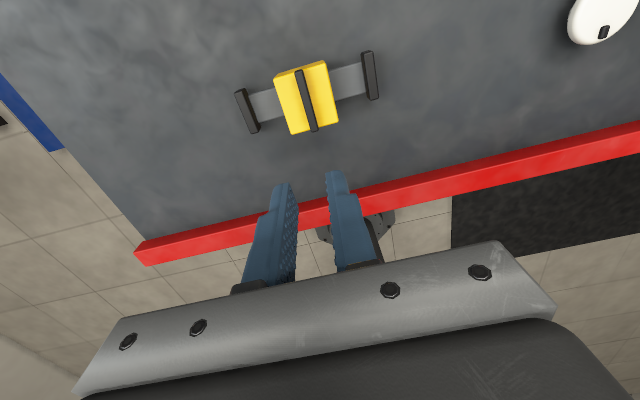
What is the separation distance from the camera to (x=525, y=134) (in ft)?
0.984

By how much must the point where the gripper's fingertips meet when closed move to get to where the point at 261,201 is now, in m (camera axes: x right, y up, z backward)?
(-0.073, -0.008, -0.183)

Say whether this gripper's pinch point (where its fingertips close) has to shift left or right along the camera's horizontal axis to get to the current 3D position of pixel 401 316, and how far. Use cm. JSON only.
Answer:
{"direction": "right", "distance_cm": 2.3}

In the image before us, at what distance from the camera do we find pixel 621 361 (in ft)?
8.444

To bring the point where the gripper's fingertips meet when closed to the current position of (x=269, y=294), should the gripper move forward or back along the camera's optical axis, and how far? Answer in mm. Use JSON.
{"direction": "back", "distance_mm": 86}

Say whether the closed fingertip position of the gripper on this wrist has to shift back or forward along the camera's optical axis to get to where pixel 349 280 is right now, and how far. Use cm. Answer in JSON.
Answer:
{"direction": "back", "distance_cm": 8.9}

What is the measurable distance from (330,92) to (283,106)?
0.145 feet

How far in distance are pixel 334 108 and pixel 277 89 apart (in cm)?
5.4

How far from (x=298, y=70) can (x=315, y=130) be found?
52 millimetres

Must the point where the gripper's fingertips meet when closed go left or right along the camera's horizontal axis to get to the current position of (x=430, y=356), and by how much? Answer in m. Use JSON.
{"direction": "right", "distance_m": 0.026}

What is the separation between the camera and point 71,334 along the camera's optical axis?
1.952 metres

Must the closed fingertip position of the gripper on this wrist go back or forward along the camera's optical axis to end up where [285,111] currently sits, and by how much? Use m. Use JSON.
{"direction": "forward", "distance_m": 0.077}

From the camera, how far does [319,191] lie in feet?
1.089

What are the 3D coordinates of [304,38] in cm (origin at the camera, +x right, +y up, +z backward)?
(-1.5, 15.4, -23.9)

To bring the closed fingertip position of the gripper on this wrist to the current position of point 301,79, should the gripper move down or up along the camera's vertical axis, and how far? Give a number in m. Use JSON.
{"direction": "up", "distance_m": 0.096}

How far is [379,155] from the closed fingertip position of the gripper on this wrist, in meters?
0.179

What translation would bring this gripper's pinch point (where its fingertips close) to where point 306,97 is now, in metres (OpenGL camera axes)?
(-0.007, 0.084, -0.065)

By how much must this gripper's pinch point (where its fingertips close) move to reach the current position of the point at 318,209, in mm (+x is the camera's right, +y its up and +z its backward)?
(3, -18, -163)

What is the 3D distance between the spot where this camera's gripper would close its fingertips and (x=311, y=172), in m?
0.165

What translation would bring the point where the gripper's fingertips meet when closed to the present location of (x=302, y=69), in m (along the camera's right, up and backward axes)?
(-0.010, 0.106, -0.061)
